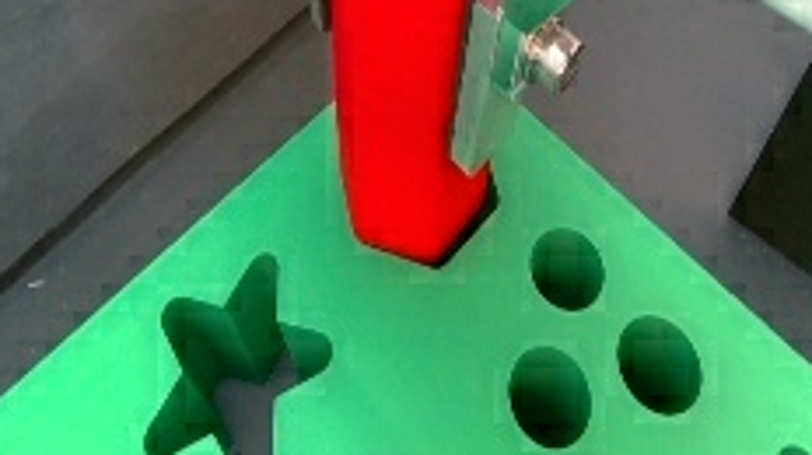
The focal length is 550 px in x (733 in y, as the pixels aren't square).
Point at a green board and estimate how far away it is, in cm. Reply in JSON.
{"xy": [568, 411], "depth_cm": 16.4}
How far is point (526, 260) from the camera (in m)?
0.17
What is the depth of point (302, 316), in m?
0.17
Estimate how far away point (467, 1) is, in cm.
11.0
